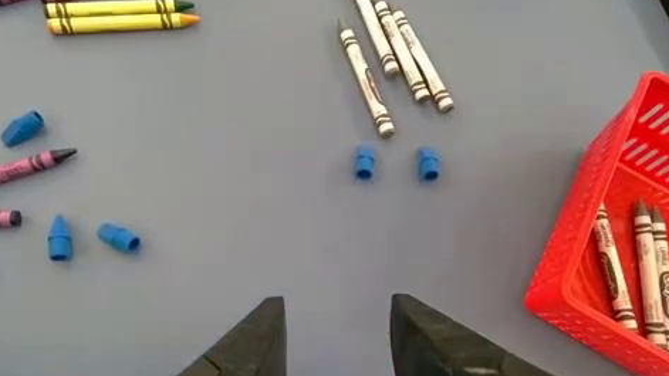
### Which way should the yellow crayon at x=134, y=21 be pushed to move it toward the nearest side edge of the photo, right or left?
left

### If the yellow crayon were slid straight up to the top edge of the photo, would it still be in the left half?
yes

